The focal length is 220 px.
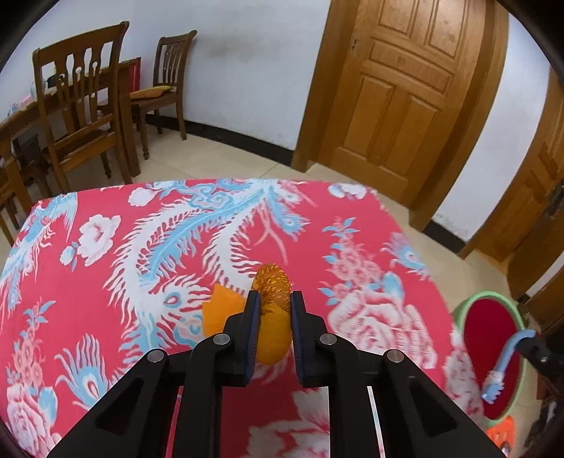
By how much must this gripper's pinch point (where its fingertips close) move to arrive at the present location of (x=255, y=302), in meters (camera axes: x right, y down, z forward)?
(-0.011, -0.003, -0.022)

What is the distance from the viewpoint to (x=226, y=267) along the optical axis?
0.617 ft

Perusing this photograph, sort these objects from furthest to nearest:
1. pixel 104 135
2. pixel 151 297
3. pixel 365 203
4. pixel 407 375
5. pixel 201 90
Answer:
pixel 201 90
pixel 104 135
pixel 365 203
pixel 151 297
pixel 407 375

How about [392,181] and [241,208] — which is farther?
[392,181]

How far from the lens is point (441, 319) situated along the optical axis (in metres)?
0.182

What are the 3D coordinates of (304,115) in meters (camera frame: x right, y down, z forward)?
(0.157, -0.743, 1.128)

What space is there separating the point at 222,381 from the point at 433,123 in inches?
59.63

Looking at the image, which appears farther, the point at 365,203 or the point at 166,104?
the point at 166,104

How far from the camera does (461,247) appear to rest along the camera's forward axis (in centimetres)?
109.8

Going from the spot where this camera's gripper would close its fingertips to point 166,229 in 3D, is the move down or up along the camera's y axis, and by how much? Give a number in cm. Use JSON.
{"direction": "up", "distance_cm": 4.6}

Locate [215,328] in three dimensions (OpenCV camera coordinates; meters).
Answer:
(-0.039, 0.056, 0.126)

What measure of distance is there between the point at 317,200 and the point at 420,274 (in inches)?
6.43

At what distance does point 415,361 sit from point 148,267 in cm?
25.9

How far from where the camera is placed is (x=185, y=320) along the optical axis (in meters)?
0.149

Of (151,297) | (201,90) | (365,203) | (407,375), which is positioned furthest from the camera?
(201,90)

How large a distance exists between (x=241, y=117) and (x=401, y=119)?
1.063 metres

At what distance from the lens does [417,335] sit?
167 mm

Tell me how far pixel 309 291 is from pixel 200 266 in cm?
9.9

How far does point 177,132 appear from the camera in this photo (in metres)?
1.588

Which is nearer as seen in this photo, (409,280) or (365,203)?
(409,280)

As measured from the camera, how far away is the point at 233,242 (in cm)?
20.8

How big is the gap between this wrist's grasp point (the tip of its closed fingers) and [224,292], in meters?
0.039

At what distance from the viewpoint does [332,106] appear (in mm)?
1195

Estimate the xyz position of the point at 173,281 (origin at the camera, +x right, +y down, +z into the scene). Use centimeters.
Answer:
(-8.8, 3.4, 16.8)

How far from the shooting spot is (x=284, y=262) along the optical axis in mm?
202

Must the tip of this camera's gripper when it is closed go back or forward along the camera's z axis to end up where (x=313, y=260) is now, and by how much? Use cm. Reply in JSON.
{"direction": "forward", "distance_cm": 8.0}

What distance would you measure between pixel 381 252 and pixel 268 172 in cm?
120.3
